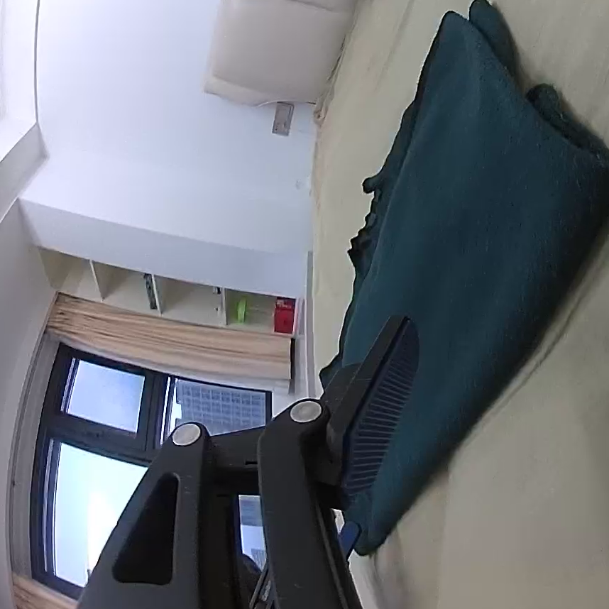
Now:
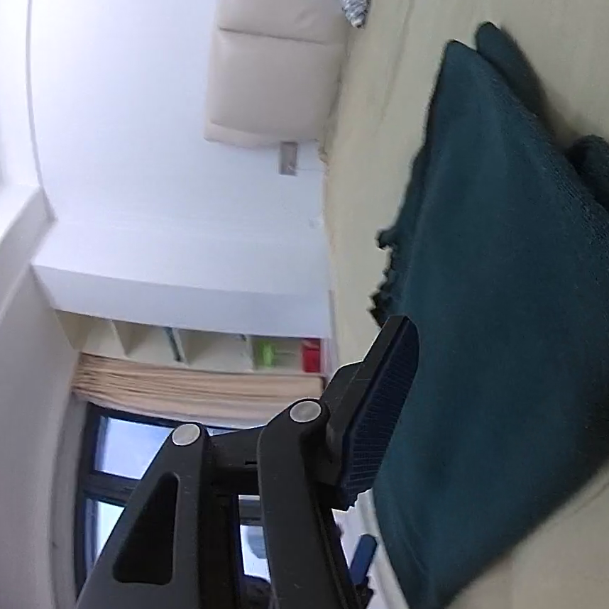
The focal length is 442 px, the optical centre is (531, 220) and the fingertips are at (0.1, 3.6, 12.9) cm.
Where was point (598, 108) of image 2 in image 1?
[553, 66]
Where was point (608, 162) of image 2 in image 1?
[552, 101]
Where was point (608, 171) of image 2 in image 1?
[552, 106]
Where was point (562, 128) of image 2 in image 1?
[526, 81]
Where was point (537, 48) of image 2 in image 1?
[518, 21]
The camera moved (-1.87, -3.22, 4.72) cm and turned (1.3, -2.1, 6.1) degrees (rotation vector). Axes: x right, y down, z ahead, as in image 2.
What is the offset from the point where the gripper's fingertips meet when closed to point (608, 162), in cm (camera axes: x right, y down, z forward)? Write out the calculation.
Same point in image 1: (552, 101)
Lens distortion: small
With the camera's turn undone = (552, 101) rotated by (-1.3, 2.1, -6.1) degrees = (556, 109)
Disparity in y = 109 - 162 = -53 px
Pixels from centre = 109 - 220 = -111 px
Depth = (focal length · move down - pixels from centre · move ahead) / disparity = (442 · (-3.22) - (-111) · 4.72) / (-53) = (-1423.24 - (-523.92)) / (-53) = -899.32 / (-53) = 17.0 cm
Right of the camera = (x - centre x) · depth / focal length = (608 - 531) · 17.0 / 442 = 3.0 cm
Down from the camera = (y - centre y) · depth / focal length = (162 - 220) · 17.0 / 442 = -2.2 cm
Offset = (right, down, depth) - fingertips = (3.0, -2.2, 17.0) - (0.1, 3.6, 12.9) = (2.9, -5.8, 4.1) cm
Between the fingers? no
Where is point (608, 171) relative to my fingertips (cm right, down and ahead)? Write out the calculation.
Same point in image 1: (552, 106)
Lens distortion: small
With the camera's turn undone = (552, 106) rotated by (-1.3, 2.1, -6.1) degrees = (556, 114)
Disparity in y = 114 - 171 = -57 px
Pixels from centre = 114 - 220 = -106 px
Depth = (focal length · move down - pixels from centre · move ahead) / disparity = (442 · (-3.22) - (-106) · 4.72) / (-57) = (-1423.24 - (-500.32)) / (-57) = -922.92 / (-57) = 16.2 cm
Right of the camera = (x - centre x) · depth / focal length = (608 - 531) · 16.2 / 442 = 2.8 cm
Down from the camera = (y - centre y) · depth / focal length = (171 - 220) · 16.2 / 442 = -1.8 cm
Offset = (right, down, depth) - fingertips = (2.8, -1.8, 16.2) - (0.1, 3.6, 12.9) = (2.7, -5.4, 3.3) cm
Between the fingers? no
